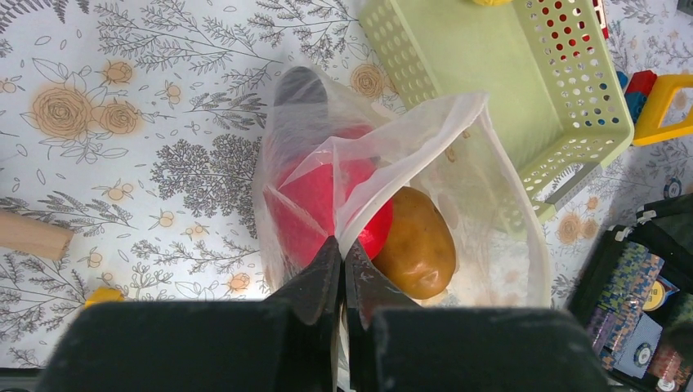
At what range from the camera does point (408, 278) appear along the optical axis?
235 mm

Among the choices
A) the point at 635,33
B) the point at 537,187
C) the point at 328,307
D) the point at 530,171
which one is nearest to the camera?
the point at 328,307

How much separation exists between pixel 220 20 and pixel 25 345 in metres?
0.336

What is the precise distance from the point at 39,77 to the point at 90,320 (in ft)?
1.175

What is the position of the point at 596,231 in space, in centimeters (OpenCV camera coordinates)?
(37.4, 4.8, 52.5)

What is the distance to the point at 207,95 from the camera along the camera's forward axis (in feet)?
1.076

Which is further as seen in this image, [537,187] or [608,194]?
[608,194]

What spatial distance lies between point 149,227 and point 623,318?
0.625 metres

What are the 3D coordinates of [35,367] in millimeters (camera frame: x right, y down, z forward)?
(-273, 146, 304)

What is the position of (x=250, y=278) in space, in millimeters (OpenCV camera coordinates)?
(-101, 82, 362)

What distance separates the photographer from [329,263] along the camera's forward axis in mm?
110

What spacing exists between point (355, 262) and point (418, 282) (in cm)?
13.8

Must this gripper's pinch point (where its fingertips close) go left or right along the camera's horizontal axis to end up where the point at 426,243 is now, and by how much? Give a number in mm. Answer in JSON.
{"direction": "right", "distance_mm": 54}

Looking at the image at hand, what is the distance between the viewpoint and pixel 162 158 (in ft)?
1.055

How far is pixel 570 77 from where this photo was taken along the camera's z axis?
421 millimetres

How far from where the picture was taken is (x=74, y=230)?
30.5 centimetres

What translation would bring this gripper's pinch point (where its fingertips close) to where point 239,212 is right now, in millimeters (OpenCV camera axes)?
(-107, -6, 201)

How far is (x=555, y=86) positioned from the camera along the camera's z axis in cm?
44.4

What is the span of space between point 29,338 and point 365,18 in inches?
16.88

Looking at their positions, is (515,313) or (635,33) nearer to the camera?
(515,313)

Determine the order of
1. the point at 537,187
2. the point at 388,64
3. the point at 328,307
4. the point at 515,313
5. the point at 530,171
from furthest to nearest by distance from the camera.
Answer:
1. the point at 530,171
2. the point at 537,187
3. the point at 388,64
4. the point at 328,307
5. the point at 515,313

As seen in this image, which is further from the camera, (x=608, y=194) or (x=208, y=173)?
(x=608, y=194)

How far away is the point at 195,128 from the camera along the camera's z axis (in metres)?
0.328

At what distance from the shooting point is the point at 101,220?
1.021 feet

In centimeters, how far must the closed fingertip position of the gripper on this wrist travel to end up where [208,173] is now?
23.3

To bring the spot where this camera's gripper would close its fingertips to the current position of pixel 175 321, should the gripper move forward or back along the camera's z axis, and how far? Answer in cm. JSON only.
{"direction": "back", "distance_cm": 11.6}

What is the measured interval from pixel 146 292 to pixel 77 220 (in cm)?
8.8
